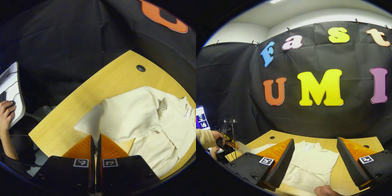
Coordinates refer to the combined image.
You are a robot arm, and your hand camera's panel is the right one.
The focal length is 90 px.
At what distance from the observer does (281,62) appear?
0.90 metres

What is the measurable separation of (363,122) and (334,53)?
73.5 cm

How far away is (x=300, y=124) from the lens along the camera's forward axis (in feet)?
2.74

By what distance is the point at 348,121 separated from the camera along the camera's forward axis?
59.9 cm

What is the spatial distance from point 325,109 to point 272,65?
2.625 ft

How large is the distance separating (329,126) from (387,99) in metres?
0.60

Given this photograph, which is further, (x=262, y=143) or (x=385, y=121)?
(x=262, y=143)

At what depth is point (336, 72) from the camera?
0.62 m

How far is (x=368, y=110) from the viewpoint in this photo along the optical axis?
19.88 inches

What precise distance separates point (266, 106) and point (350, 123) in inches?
37.30

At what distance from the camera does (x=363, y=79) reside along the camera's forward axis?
510mm

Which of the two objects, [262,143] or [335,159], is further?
[262,143]

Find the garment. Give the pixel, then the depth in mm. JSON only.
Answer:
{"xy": [315, 160], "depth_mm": 426}

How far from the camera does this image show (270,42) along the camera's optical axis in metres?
0.99

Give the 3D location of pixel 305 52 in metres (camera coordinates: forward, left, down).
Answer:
(0.745, -0.081, -0.498)

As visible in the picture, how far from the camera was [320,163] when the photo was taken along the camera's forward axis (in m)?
0.39

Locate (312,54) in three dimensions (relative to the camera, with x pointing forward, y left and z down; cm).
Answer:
(70.6, -15.1, -46.0)
